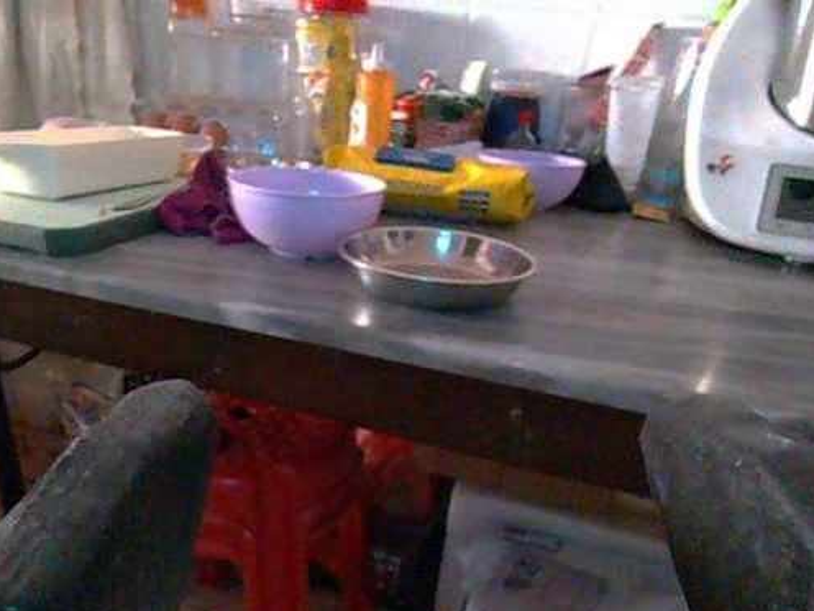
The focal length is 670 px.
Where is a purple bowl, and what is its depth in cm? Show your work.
Pixel: (301, 212)
Endpoints: (237, 212), (378, 212)
Apparent span = 378 - 237 = 141 px
Physical span ≈ 12.0 cm
Distance from the camera = focal length * physical span / apparent span = 670 * 12.0 / 141 = 57.0 cm
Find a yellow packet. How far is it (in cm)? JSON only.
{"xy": [489, 192], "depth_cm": 71.5}
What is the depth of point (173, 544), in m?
0.08
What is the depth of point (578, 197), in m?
0.89
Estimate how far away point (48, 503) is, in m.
0.07
